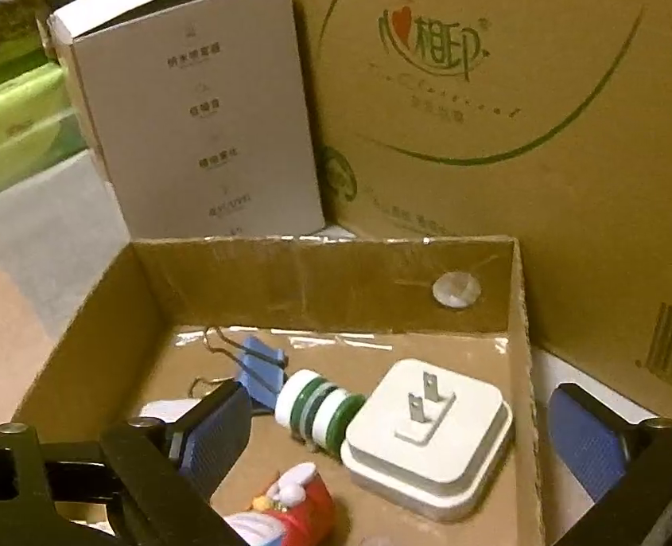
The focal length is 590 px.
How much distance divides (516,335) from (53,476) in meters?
0.22

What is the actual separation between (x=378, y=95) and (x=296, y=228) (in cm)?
12.7

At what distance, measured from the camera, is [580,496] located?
234 millimetres

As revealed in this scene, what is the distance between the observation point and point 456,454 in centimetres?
23.0

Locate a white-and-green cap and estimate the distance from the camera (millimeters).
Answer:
(319, 408), 261 millimeters

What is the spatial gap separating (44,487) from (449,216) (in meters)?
0.27

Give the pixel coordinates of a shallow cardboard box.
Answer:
[323, 277]

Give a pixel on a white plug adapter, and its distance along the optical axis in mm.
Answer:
(434, 436), 239 mm

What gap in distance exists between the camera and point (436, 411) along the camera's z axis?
0.804 ft

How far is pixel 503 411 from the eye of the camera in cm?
24.8

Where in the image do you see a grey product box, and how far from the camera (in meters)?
[196, 106], 0.329 meters

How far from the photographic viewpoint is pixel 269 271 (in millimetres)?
315

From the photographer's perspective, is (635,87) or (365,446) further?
(365,446)

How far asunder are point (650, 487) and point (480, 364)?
234 millimetres

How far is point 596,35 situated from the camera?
18.9 centimetres

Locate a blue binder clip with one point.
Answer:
(263, 368)

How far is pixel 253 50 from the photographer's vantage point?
0.33 meters

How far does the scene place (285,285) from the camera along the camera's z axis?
12.54 inches

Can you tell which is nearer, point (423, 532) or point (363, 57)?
point (423, 532)

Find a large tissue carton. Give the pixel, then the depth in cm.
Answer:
(561, 58), 20.8 cm

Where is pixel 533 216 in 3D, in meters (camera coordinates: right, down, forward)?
(0.091, -0.026, 0.264)

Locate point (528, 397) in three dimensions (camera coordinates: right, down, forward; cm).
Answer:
(7.1, 4.7, 21.2)
